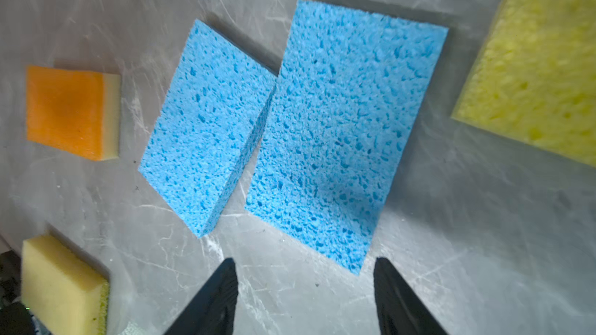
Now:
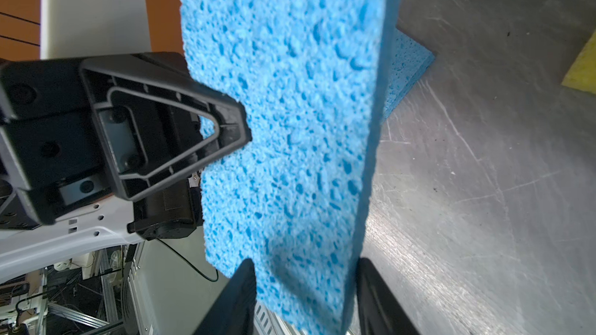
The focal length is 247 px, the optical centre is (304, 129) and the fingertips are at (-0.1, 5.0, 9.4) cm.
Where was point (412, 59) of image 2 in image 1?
[254, 90]
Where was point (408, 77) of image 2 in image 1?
[252, 120]
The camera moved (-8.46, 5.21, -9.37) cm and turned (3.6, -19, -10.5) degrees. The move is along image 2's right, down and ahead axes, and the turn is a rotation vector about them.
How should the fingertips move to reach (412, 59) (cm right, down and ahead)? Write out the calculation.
In image 1: (254, 90)
Lens distortion: small
Corrected for the turn = (254, 90) rotated by (-3.6, 19, 10.5) degrees = (343, 105)
Disparity in x = 343 − 412 = -69 px
Pixels from centre = 343 − 304 = 39 px
Depth = (focal length × move right − pixels from centre × move ahead) ÷ disparity = (247 × (-8.46) − 39 × (-9.37)) ÷ (-69) = (-2089.62 − (-365.43)) ÷ (-69) = -1724.19 ÷ (-69) = 25.0 cm
Right of the camera ≈ 10.9 cm
Down from the camera ≈ -6.7 cm
Offset = (right, down, depth) − fingertips = (10.9, -6.7, 25.0) − (-0.1, 5.0, 9.4) = (11.0, -11.7, 15.6) cm
Would closing now pinch that exact spot? no
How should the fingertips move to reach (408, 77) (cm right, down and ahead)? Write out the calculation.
In image 1: (252, 120)
Lens distortion: small
Corrected for the turn = (252, 120) rotated by (-3.6, 19, 10.5) degrees = (335, 134)
Disparity in x = 335 − 408 = -73 px
Pixels from centre = 335 − 304 = 31 px
Depth = (focal length × move right − pixels from centre × move ahead) ÷ disparity = (247 × (-8.46) − 31 × (-9.37)) ÷ (-73) = (-2089.62 − (-290.47)) ÷ (-73) = -1799.15 ÷ (-73) = 24.6 cm
Right of the camera ≈ 10.4 cm
Down from the camera ≈ -4.9 cm
Offset = (right, down, depth) − fingertips = (10.4, -4.9, 24.6) − (-0.1, 5.0, 9.4) = (10.5, -9.9, 15.2) cm
Would closing now pinch that exact spot? no
